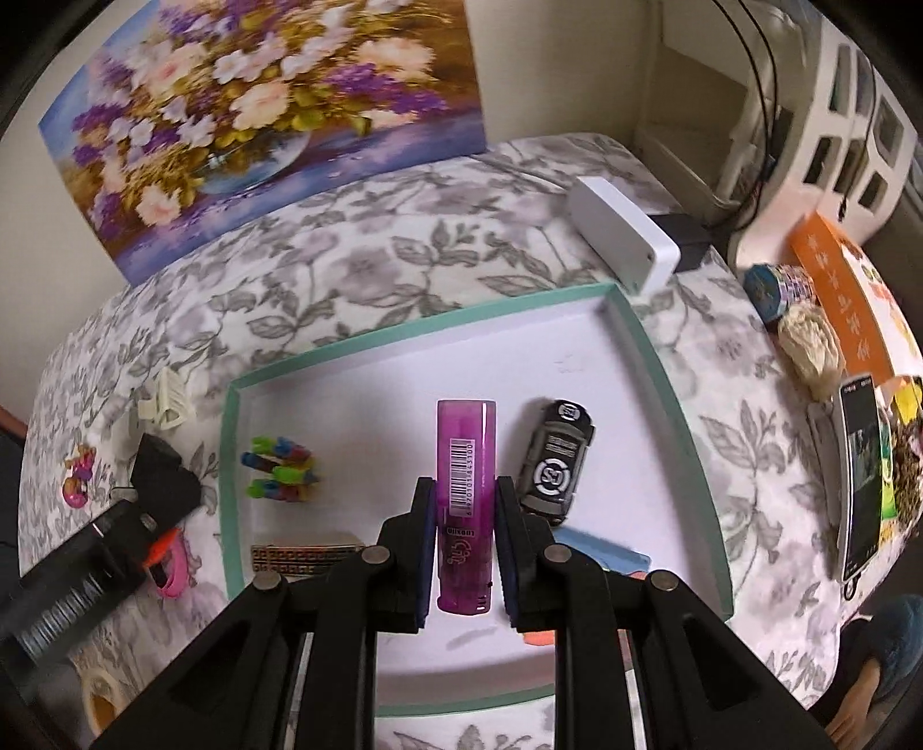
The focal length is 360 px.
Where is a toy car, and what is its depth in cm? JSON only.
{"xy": [549, 475], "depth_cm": 17.3}
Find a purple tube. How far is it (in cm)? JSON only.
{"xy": [466, 426], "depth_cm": 11.3}
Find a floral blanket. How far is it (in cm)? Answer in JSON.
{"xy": [392, 248], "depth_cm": 29.4}
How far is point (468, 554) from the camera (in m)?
0.109
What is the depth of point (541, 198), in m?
0.304
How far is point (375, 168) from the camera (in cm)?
34.9
